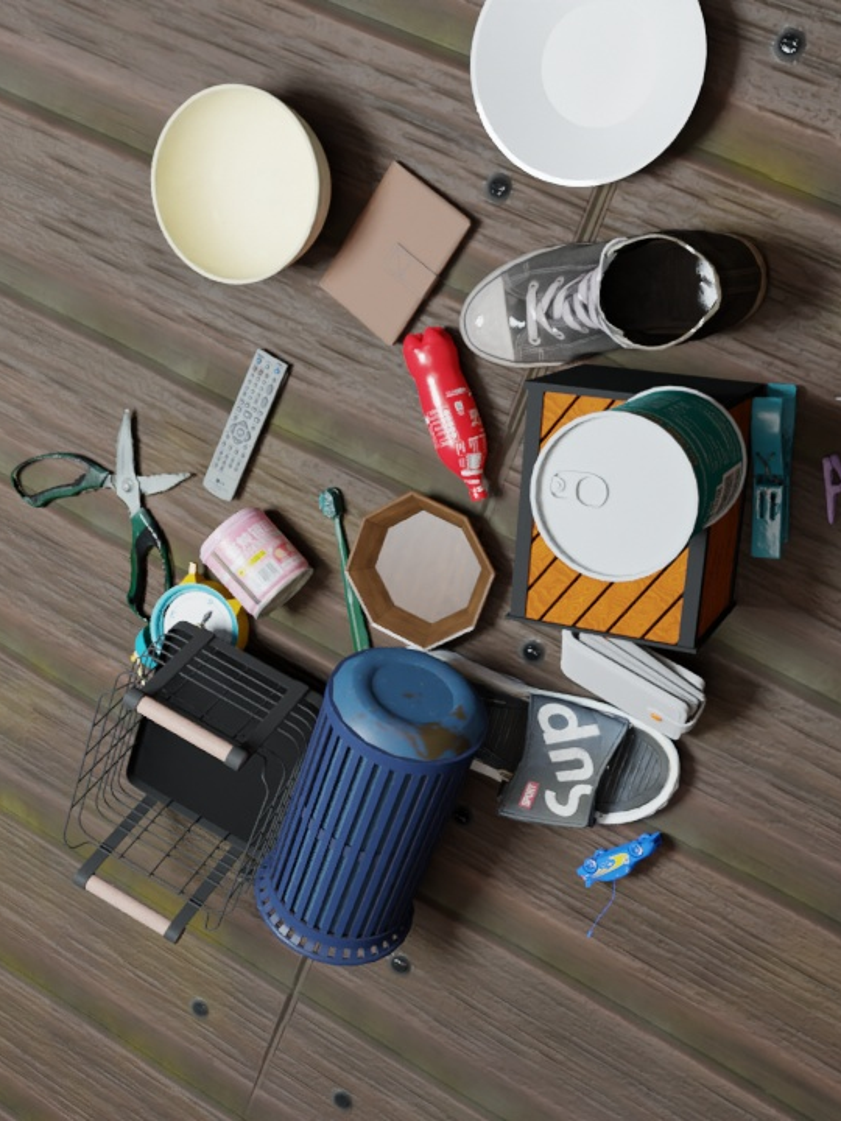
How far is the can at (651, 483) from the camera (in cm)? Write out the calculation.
Edges: (530, 479), (747, 478)
Real span across the view ≈ 13.4 cm
Span in the image = √((747 - 530)² + (479 - 478)²) = 217 px
Focal length ≈ 1430 px
Depth = focal length × real span / span in the image = 1430 × 13.4 / 217 = 88.3 cm
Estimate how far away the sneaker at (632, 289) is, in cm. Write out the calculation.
Edges: (459, 321), (767, 272)
Real span across the view ≈ 22.6 cm
Span in the image = √((767 - 459)² + (321 - 272)²) = 312 px
Depth = focal length × real span / span in the image = 1430 × 22.6 / 312 = 103.6 cm
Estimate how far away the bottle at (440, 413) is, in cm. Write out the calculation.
Edges: (421, 329), (481, 501)
Real span across the view ≈ 14.5 cm
Span in the image = √((481 - 421)² + (501 - 329)²) = 182 px
Depth = focal length × real span / span in the image = 1430 × 14.5 / 182 = 113.9 cm
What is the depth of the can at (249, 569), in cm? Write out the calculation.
Edges: (221, 522), (289, 598)
Real span across the view ≈ 8.8 cm
Span in the image = √((289 - 221)² + (598 - 522)²) = 102 px
Depth = focal length × real span / span in the image = 1430 × 8.8 / 102 = 123.4 cm
